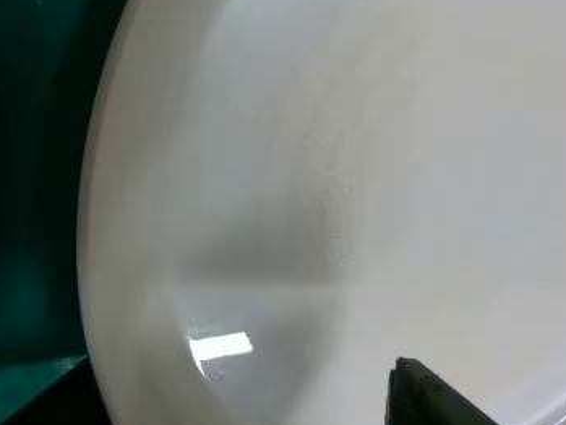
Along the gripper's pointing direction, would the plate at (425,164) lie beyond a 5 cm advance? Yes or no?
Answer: No
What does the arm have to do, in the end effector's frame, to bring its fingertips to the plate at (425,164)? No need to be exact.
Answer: Right: 0.04 m, up: 0.03 m and forward: 0.04 m
